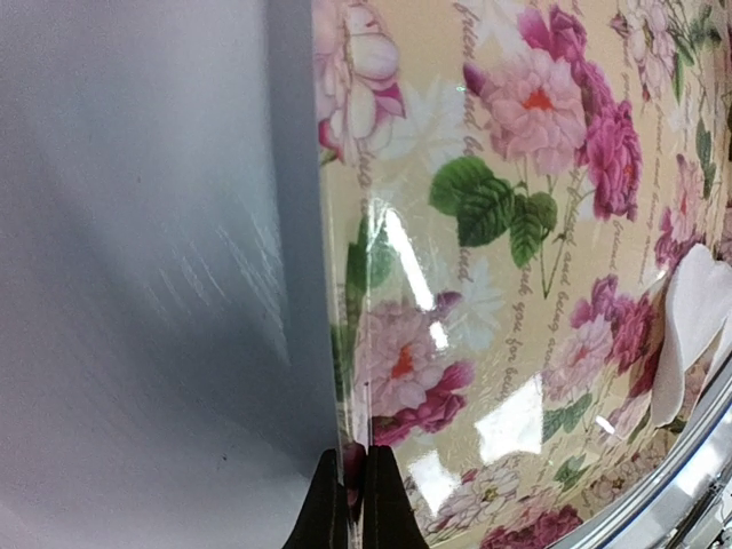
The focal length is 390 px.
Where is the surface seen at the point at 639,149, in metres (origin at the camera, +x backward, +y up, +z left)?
(-0.098, 0.038, -0.091)

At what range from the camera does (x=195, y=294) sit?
74mm

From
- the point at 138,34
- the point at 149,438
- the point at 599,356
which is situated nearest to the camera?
the point at 138,34

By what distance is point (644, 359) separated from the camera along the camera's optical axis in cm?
13.8

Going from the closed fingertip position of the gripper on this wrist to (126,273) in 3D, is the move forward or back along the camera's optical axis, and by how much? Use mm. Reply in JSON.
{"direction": "back", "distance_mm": 26}

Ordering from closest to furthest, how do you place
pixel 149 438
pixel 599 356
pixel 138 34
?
pixel 138 34 < pixel 149 438 < pixel 599 356

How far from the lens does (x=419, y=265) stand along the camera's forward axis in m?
0.084

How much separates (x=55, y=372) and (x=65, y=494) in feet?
0.149

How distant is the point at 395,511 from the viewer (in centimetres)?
6.5

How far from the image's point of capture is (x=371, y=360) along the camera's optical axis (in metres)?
0.087

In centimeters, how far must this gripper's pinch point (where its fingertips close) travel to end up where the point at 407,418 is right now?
1.8

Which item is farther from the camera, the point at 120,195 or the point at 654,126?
the point at 654,126

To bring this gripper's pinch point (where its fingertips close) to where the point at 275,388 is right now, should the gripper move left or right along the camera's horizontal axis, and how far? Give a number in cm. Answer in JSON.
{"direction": "left", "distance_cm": 1.9}

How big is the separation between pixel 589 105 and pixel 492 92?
0.034m

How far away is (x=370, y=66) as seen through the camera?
0.069m

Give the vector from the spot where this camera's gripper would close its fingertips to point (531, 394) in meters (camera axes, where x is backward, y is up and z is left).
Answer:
(-0.018, 0.011, -0.056)

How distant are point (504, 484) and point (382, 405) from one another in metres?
0.079

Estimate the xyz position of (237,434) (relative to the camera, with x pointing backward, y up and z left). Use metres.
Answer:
(-0.087, -0.041, 0.029)

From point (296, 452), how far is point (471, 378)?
5.1 centimetres

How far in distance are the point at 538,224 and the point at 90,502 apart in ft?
0.482

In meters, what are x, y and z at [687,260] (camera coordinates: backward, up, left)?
(-0.127, 0.003, -0.145)

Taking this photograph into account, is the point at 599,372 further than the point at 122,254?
Yes

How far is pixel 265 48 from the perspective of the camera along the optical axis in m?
0.063

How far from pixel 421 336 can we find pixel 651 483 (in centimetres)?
27.7

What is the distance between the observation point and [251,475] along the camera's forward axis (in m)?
0.093

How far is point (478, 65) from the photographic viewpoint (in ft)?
0.246

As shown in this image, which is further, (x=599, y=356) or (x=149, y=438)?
(x=599, y=356)
